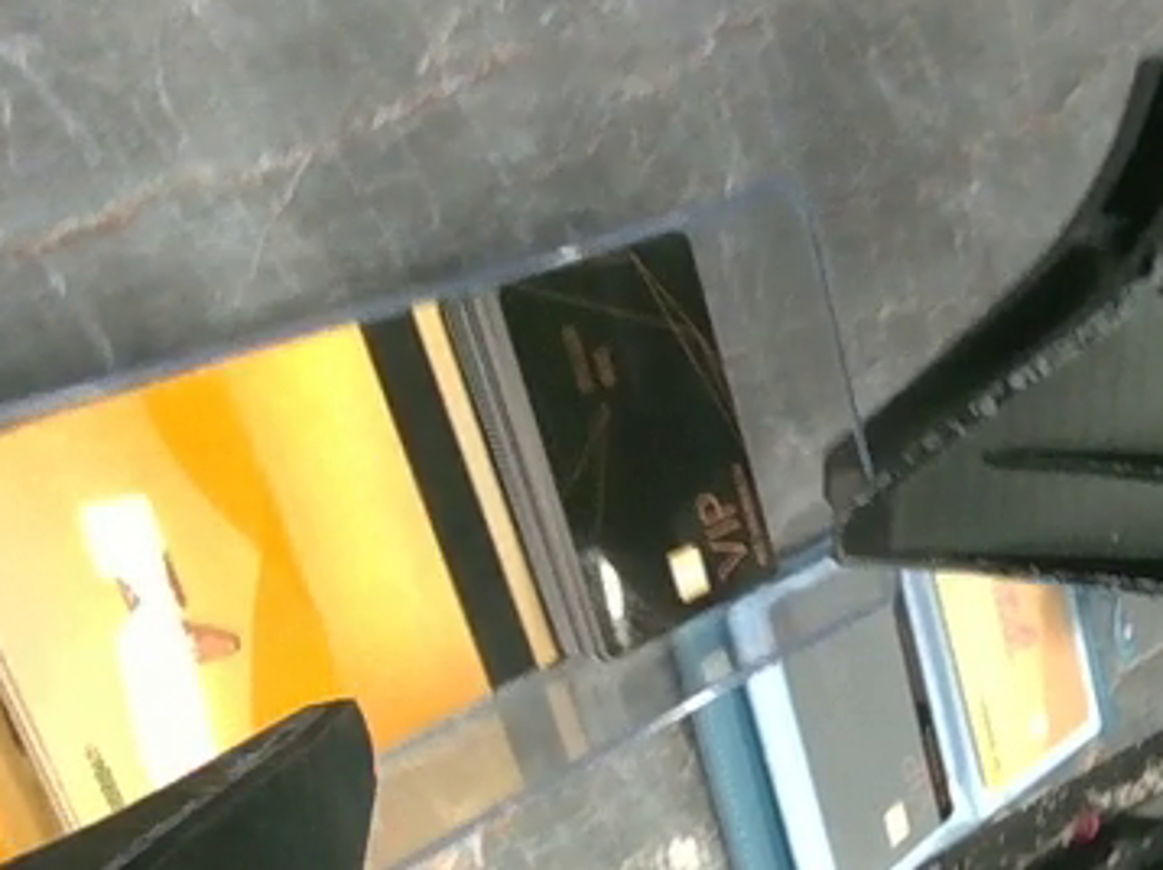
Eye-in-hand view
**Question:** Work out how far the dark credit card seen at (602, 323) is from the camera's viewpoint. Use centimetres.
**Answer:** 31.1 cm

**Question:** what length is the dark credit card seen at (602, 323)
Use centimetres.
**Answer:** 8.5 cm

